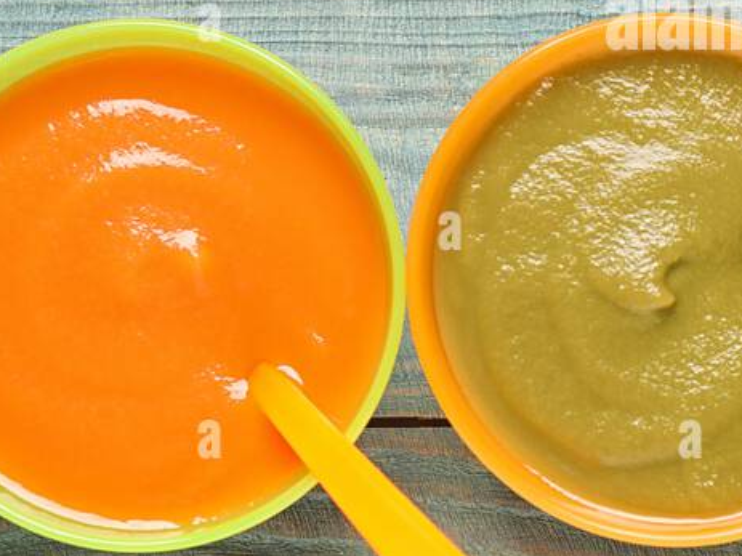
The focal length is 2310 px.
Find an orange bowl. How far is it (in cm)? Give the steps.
Pixel: (603, 52)
Edges: (624, 539), (691, 18)
Size in the image = sqrt((691 - 624)**2 + (539 - 18)**2) = 525 px
Real size ~ 12.0 cm
Depth = focal length * real size / size in the image = 2310 * 12.0 / 525 = 52.8 cm
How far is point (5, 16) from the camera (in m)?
0.580
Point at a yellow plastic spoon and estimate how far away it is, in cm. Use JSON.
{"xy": [398, 531], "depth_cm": 48.3}
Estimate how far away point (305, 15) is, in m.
0.581
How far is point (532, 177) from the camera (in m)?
0.525
